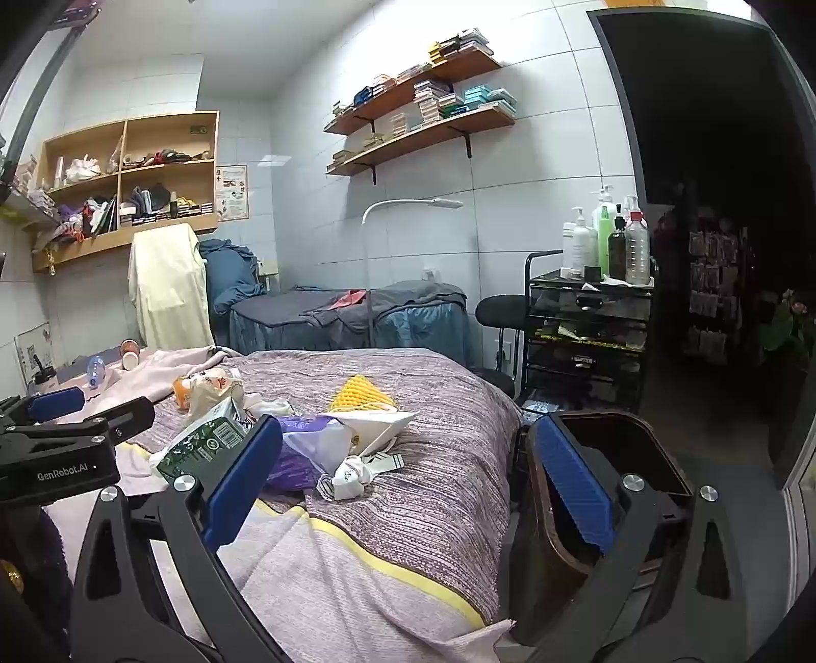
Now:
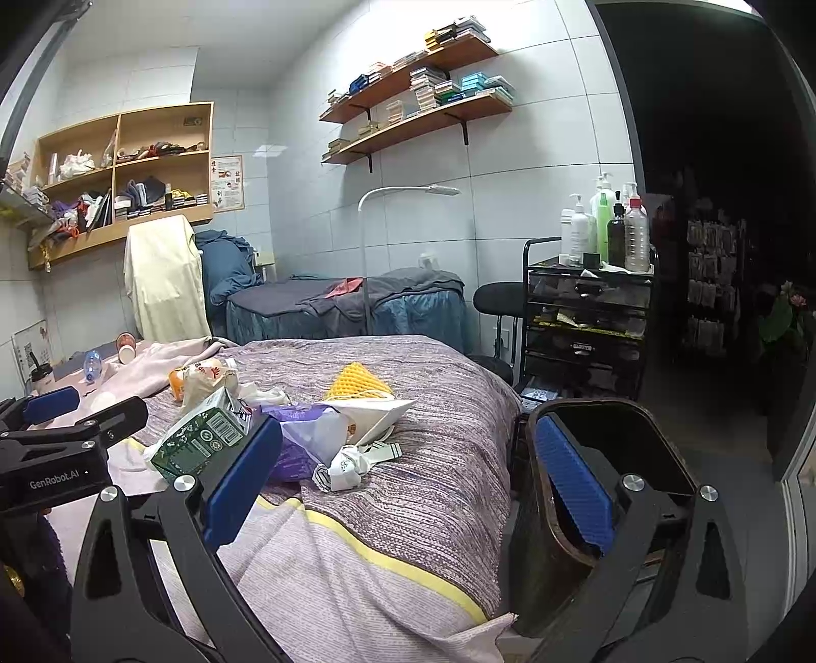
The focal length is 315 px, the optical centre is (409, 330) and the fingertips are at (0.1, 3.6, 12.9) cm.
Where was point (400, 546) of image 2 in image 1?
[401, 554]
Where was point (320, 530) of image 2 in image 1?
[324, 537]
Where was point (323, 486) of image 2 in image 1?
[327, 495]
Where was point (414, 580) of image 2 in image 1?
[414, 586]
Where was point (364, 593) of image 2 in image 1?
[366, 597]
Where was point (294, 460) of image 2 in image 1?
[298, 469]
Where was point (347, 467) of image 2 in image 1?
[351, 477]
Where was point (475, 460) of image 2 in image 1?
[475, 471]
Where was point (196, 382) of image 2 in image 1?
[203, 392]
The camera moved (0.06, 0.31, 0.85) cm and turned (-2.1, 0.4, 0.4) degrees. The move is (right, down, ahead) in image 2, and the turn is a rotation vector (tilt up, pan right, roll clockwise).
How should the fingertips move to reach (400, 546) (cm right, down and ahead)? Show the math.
Match in image 1: (401, 554)
Lens distortion: too large to triangulate
Depth by eye ≈ 18.0 cm
Right of the camera ≈ -0.7 cm
Down from the camera ≈ 15.0 cm
From the fingertips = (right, down, depth) - fingertips = (-0.7, 15.0, 18.0) - (0.1, 3.6, 12.9) = (-0.8, 11.4, 5.1) cm
Between the fingers? no
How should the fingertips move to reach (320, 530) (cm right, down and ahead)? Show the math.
Match in image 1: (324, 537)
Lens distortion: too large to triangulate
Depth by eye ≈ 17.6 cm
Right of the camera ≈ -6.1 cm
Down from the camera ≈ 13.7 cm
From the fingertips = (right, down, depth) - fingertips = (-6.1, 13.7, 17.6) - (0.1, 3.6, 12.9) = (-6.2, 10.1, 4.7) cm
Between the fingers? no
